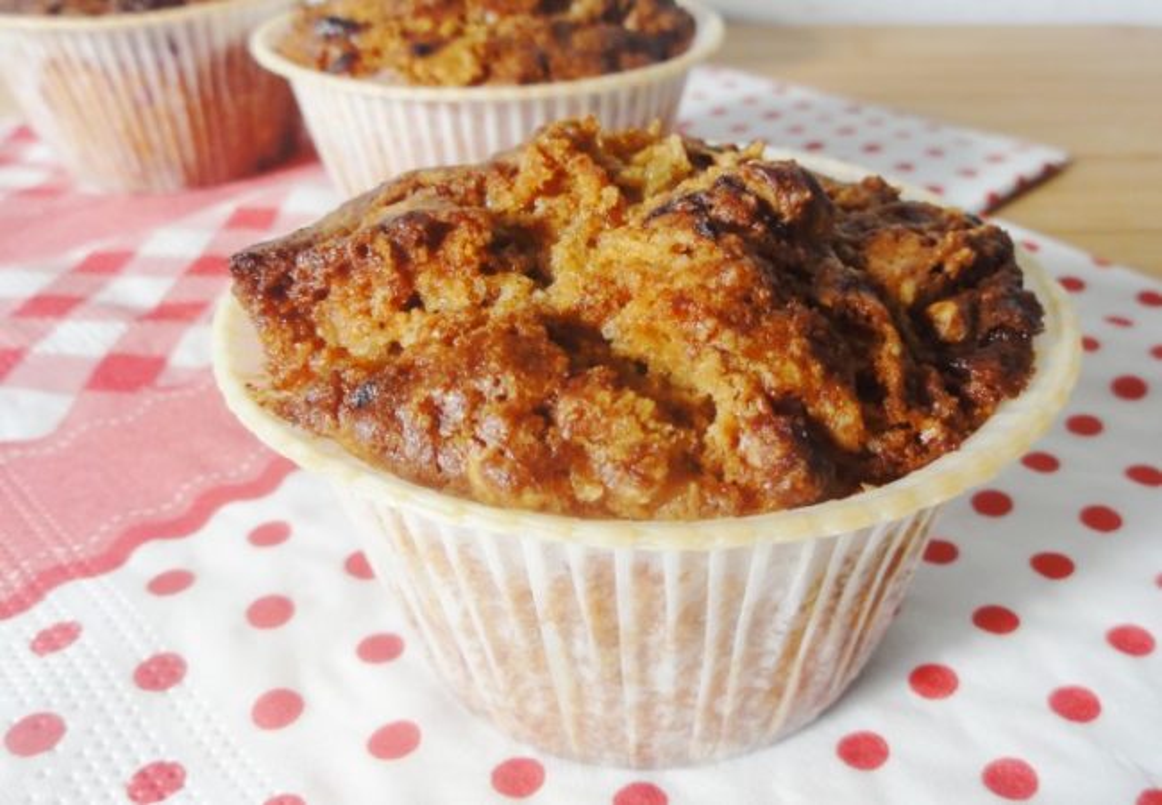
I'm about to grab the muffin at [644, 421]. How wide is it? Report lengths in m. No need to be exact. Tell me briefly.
About 0.07 m.
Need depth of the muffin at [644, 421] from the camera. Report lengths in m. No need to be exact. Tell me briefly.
Around 0.15 m.
